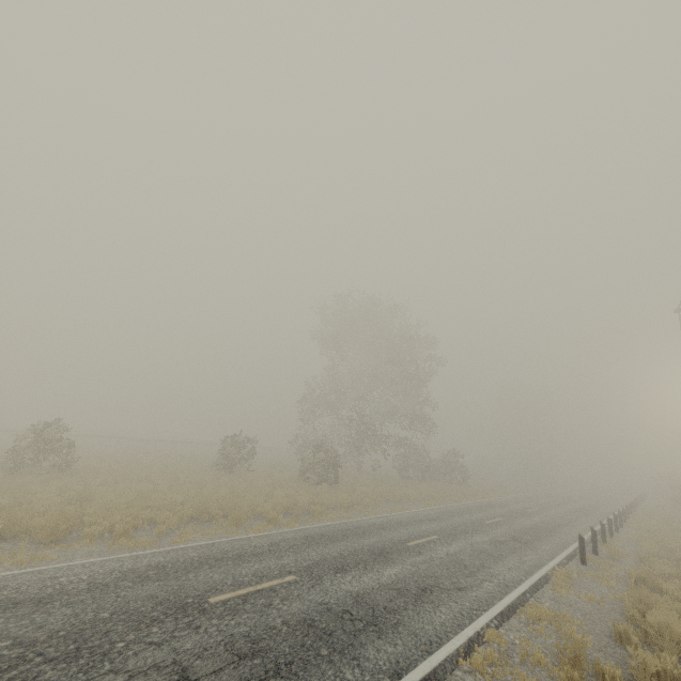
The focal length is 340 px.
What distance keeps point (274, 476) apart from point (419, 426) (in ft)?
43.8

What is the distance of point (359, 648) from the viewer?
580 cm

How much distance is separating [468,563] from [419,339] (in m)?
22.2

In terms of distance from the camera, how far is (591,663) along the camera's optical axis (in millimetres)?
6482

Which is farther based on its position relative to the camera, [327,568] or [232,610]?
[327,568]

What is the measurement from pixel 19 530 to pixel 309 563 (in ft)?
27.4

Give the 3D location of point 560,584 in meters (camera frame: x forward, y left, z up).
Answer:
(10.00, -6.48, -7.25)

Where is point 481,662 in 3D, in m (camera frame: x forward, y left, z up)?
(5.94, -2.47, -5.68)

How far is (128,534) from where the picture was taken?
1047cm

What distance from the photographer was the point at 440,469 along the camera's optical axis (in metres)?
34.9

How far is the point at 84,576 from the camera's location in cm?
725

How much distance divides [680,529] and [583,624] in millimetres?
20663

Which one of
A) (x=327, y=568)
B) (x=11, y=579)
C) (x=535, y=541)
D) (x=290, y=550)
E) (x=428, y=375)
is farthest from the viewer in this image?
(x=428, y=375)

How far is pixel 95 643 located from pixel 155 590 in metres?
1.83

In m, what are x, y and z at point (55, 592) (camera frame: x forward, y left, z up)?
(6.45, 5.41, -4.83)

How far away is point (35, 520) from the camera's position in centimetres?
1015

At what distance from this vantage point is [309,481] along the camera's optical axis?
25.0 meters

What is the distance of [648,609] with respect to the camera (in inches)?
327

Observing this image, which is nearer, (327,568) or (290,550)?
(327,568)

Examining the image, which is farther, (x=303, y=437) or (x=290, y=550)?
(x=303, y=437)

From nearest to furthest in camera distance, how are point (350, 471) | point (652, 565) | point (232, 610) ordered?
point (232, 610), point (652, 565), point (350, 471)
